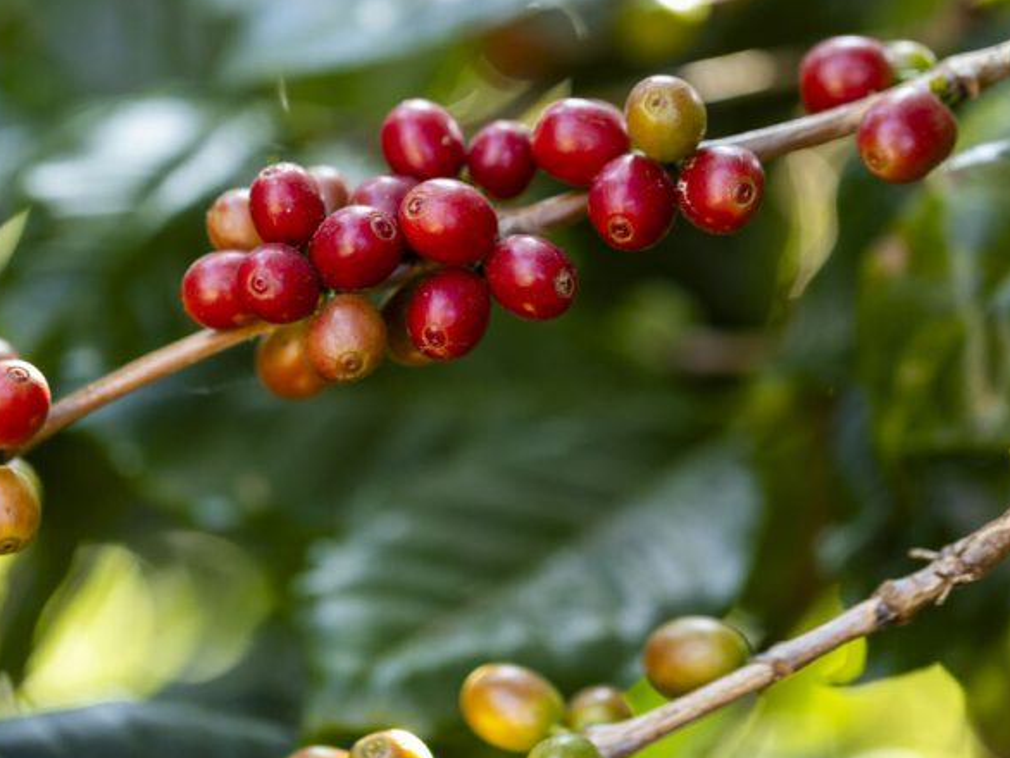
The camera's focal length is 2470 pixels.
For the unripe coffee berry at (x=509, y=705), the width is 1.2 cm.
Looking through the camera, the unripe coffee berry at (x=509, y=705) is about 34.7 cm away.
